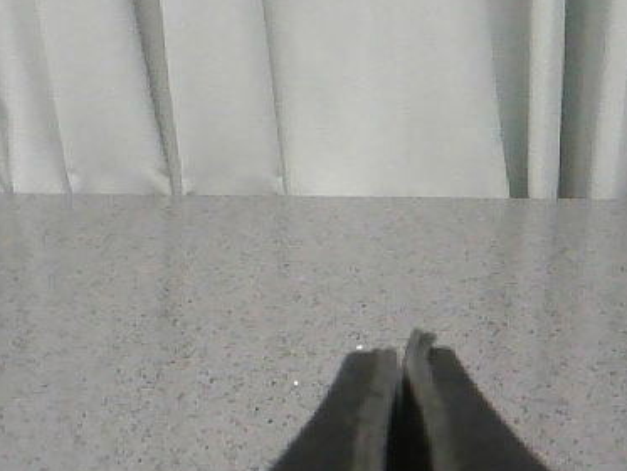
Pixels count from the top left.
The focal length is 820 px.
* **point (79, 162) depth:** 71.7 cm
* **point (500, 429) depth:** 9.0 cm
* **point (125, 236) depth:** 63.3 cm
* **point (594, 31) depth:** 67.1 cm
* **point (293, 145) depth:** 71.3 cm
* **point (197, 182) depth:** 71.5 cm
